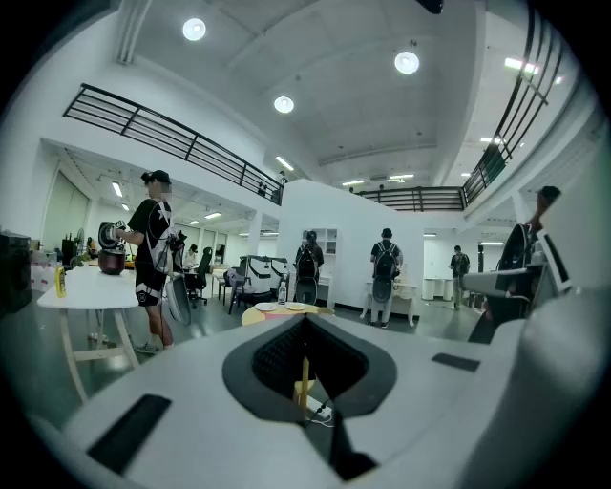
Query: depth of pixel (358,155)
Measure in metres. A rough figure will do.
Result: Approx. 5.4m.
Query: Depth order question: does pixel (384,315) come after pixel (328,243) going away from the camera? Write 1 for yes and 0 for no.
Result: 0
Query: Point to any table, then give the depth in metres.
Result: (255,315), 0.8m
